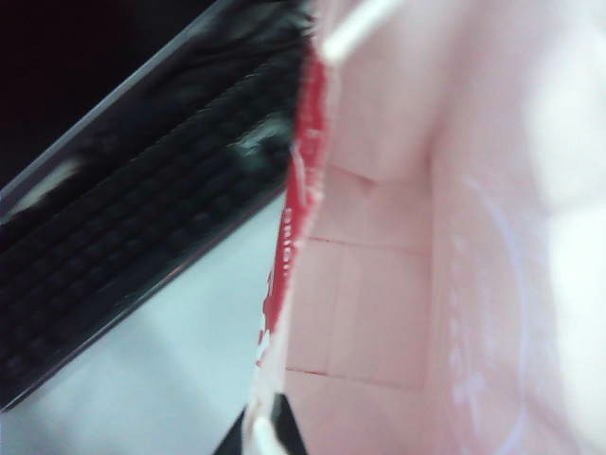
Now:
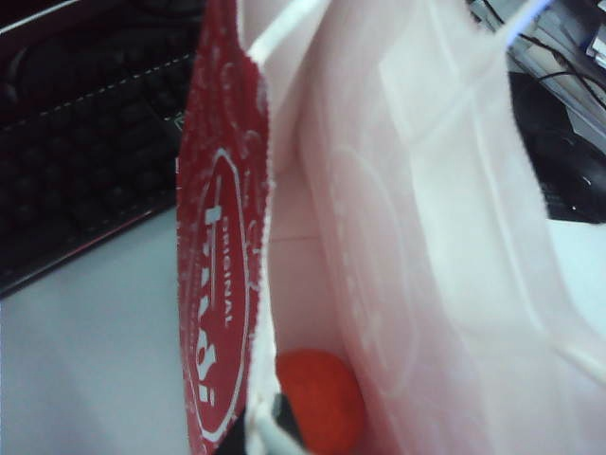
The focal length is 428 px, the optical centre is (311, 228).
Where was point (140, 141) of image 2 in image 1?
[212, 170]
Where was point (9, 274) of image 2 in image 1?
[130, 296]
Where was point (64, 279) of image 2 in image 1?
[171, 293]
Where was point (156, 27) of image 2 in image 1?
[211, 64]
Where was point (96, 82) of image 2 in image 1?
[170, 125]
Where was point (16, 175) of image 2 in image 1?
[122, 216]
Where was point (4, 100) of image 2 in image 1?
[103, 154]
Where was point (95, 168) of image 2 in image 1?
[179, 200]
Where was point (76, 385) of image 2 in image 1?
[191, 378]
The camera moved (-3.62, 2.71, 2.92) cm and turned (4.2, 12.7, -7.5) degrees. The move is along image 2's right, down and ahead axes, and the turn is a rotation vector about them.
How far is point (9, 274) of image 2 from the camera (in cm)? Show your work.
Same point in image 1: (130, 296)
Lens distortion: small
Corrected for the turn = (130, 296) rotated by (-4.2, -12.7, 7.5) degrees = (-10, 305)
Parallax in y = 305 - 274 = 31 px
Pixels from centre = 305 - 228 = 77 px
Depth = (focal length * move down - pixels from centre * move ahead) / parallax = (428 * 2.71 - 77 * 2.92) / 31 = (1159.88 - 224.84) / 31 = 935.04 / 31 = 30.2 cm
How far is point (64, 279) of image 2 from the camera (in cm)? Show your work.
Same point in image 1: (171, 293)
Lens distortion: small
Corrected for the turn = (171, 293) rotated by (-4.2, -12.7, 7.5) degrees = (42, 307)
Parallax in y = 307 - 279 = 28 px
Pixels from centre = 307 - 228 = 79 px
Depth = (focal length * move down - pixels from centre * move ahead) / parallax = (428 * 2.71 - 79 * 2.92) / 28 = (1159.88 - 230.68) / 28 = 929.2 / 28 = 33.2 cm
